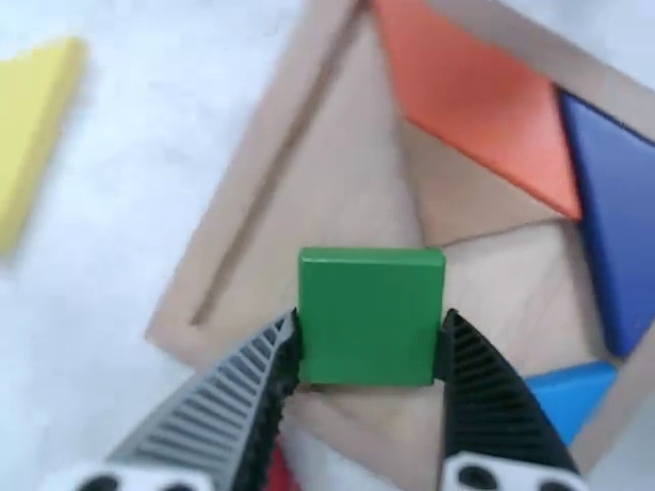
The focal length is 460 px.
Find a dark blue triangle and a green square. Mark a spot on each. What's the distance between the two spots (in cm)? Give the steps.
Dark blue triangle: pixel (614, 216), depth ≈ 11.5 cm
Green square: pixel (373, 318), depth ≈ 11.5 cm
Offset in the image plane ≈ 6.5 cm
Depth offset = 11.5 − 11.5 = 0.0 cm
Straight-line distance = √(offset in the image plane² + depth offset²) = √(6.5² + 0.0²) = 6.5 cm
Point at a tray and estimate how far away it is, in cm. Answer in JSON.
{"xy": [235, 235], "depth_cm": 12.9}
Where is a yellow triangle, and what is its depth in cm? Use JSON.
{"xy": [31, 133], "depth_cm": 12.2}
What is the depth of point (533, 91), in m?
0.113
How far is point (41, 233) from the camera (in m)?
0.135
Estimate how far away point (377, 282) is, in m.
0.113
